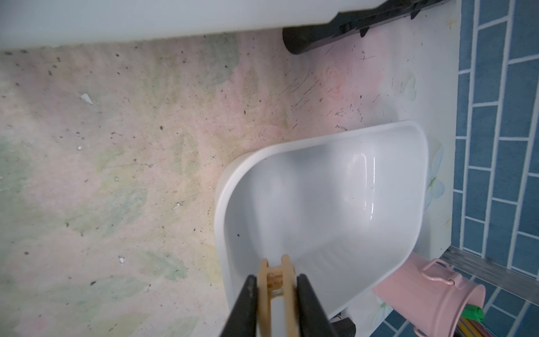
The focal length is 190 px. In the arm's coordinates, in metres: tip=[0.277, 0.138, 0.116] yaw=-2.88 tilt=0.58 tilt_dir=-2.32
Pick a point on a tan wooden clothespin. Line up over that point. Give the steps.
Tan wooden clothespin: pixel (264, 280)
Going straight down, the gripper lands at: (222, 213)
Gap right in the image ≈ -0.009 m (measured parallel to the ground, though from here the point appears right of the landing spot)
Gap up in the image ≈ 0.009 m (measured parallel to the ground, though from here the point appears below the landing spot)
Image right, in the arm's axes = (cos(yaw), sin(yaw)) = (cos(-2.88), sin(-2.88)) = (-0.966, -0.259)
Image up, in the arm's axes = (-sin(yaw), cos(yaw)) = (0.259, -0.966)
Move = gap right · image right + gap up · image up = -0.009 · (-0.966, -0.259) + 0.009 · (0.259, -0.966) = (0.011, -0.006) m
Goal = tip + move = (0.277, 0.138) + (0.011, -0.006) = (0.288, 0.132) m
Distance to move = √(0.011² + (-0.006)²) = 0.013 m
Lined up before moving (within 0.02 m)? 0.013 < 0.02, so yes
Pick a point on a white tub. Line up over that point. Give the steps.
White tub: pixel (320, 204)
Going straight down, the gripper lands at: (222, 213)
Gap right in the image ≈ 0.119 m
Gap up in the image ≈ -0.006 m (measured parallel to the ground, though from here the point appears above the landing spot)
Image right, in the arm's axes = (cos(yaw), sin(yaw)) = (cos(-2.88), sin(-2.88)) = (-0.966, -0.259)
Image up, in the arm's axes = (-sin(yaw), cos(yaw)) = (0.259, -0.966)
Move = gap right · image right + gap up · image up = 0.119 · (-0.966, -0.259) + (-0.006) · (0.259, -0.966) = (-0.117, -0.025) m
Goal = tip + move = (0.277, 0.138) + (-0.117, -0.025) = (0.160, 0.113) m
Distance to move = √((-0.117)² + (-0.025)²) = 0.120 m
Lined up before moving (within 0.02 m)? 0.120 ≥ 0.02, so no
